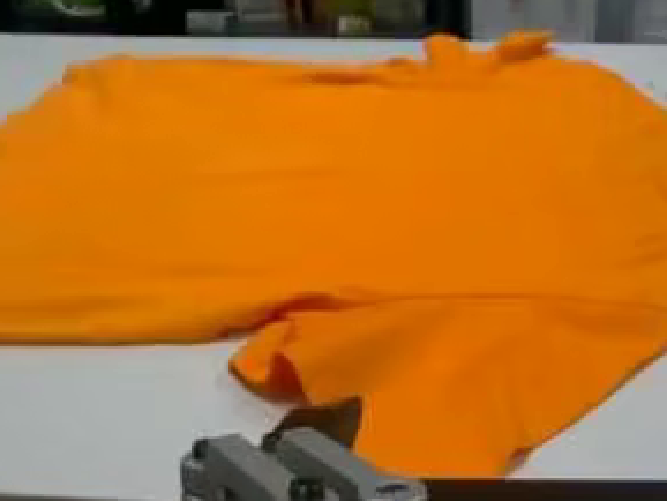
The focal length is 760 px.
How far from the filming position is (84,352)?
1.305 ft

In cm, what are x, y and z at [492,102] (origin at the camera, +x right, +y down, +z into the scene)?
(13.3, -12.3, 61.7)

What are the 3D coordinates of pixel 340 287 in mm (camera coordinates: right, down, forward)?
(6, 19, 406)

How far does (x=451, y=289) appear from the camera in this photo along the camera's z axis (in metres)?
0.398

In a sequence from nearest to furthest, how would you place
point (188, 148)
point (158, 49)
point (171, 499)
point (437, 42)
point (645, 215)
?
point (171, 499) → point (645, 215) → point (188, 148) → point (437, 42) → point (158, 49)

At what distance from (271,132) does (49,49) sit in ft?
1.195

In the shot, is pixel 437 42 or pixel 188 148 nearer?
pixel 188 148

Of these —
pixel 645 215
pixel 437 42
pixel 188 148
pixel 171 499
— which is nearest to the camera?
pixel 171 499

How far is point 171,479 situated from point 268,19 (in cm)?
195.3

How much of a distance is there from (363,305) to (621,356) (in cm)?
13.1

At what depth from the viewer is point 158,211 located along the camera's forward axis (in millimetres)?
505

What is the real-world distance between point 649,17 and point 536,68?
4.995 ft

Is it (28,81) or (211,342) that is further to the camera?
(28,81)

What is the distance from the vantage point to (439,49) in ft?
2.334

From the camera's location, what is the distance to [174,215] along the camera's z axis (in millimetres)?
500

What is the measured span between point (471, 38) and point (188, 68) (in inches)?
46.90

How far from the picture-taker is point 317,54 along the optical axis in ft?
2.540

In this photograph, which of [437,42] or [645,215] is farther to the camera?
[437,42]

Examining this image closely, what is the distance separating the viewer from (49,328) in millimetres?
409

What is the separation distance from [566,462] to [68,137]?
0.476 m

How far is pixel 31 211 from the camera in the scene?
52.5 centimetres

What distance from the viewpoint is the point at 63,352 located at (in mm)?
398

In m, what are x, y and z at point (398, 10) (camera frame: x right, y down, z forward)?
(0.177, -0.643, 2.019)
